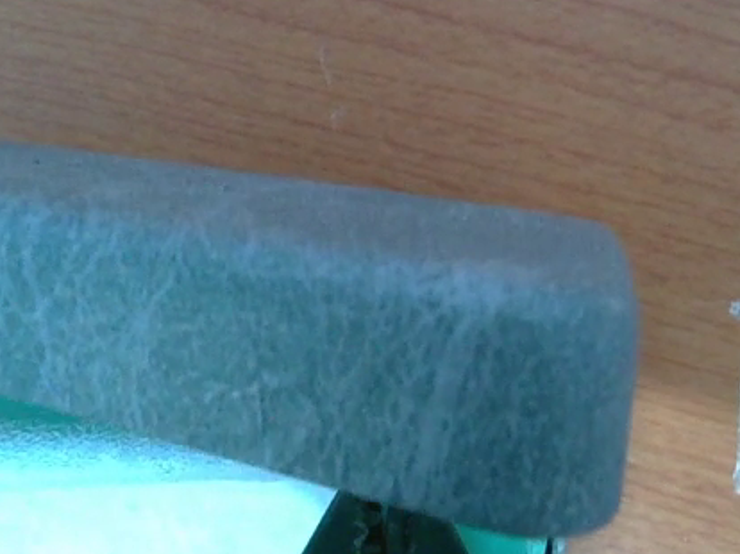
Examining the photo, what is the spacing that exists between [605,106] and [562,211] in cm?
1.9

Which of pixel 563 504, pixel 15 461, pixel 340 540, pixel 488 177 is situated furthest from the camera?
pixel 488 177

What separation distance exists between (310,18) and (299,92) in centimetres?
1.4

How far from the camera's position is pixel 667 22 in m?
0.12

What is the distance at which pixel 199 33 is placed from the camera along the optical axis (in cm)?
14.0

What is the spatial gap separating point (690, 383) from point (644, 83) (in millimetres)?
51

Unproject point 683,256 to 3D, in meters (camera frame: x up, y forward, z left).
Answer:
(0.003, 0.117, -0.053)

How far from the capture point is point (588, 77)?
4.68 inches

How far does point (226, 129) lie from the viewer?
14.0cm

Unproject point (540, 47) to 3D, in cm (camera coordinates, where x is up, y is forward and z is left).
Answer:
(4.0, 12.1, -3.0)

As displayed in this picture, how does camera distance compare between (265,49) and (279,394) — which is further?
(265,49)

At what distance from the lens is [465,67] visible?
0.12 m

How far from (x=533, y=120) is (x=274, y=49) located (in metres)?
0.05

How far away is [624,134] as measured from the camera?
0.12 m

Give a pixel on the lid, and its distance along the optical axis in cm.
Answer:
[215, 329], 5.0 cm

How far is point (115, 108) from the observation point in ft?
0.48

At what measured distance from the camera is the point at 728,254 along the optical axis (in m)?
0.12

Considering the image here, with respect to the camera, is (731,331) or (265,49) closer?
(731,331)
